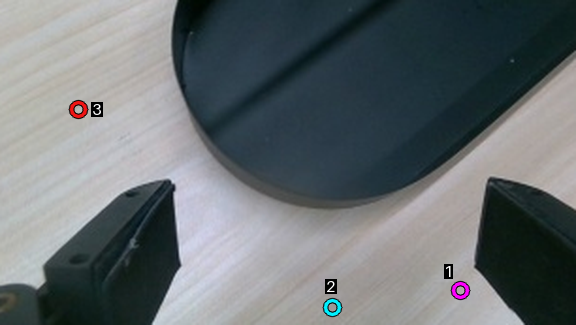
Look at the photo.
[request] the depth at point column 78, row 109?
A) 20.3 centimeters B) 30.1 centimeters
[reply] A
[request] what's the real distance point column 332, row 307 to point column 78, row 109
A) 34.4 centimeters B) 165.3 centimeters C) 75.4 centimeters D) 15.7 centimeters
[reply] D
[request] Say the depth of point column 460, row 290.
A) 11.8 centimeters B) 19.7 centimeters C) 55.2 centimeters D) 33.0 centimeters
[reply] B
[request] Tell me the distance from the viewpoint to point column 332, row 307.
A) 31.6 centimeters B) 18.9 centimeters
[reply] B
